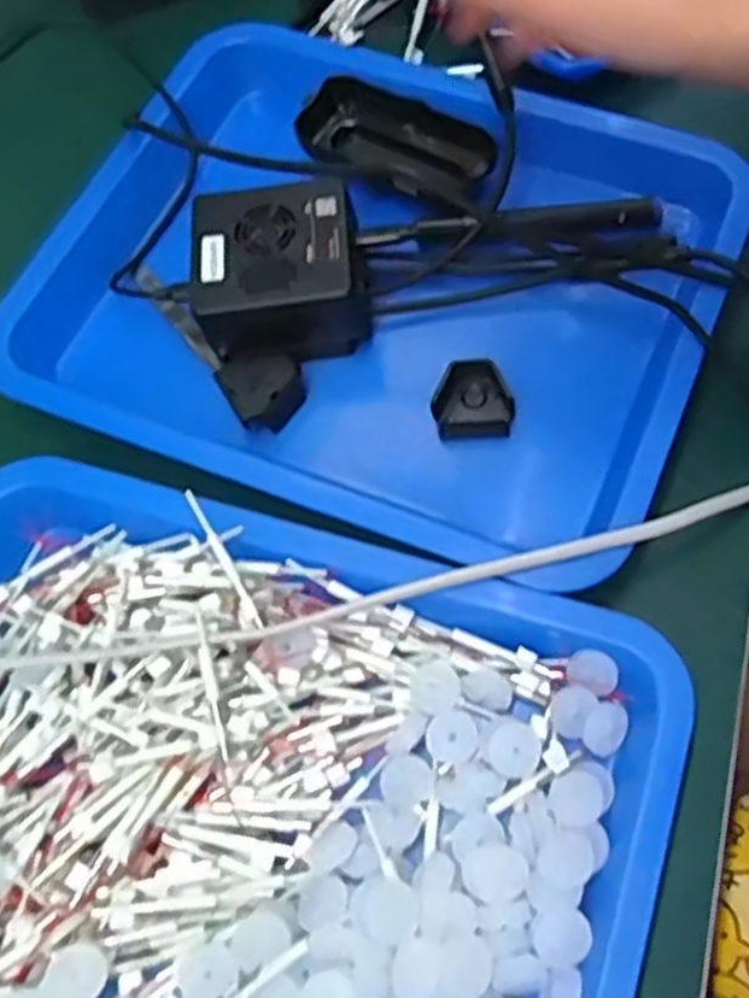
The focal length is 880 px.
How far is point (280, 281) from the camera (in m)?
0.413
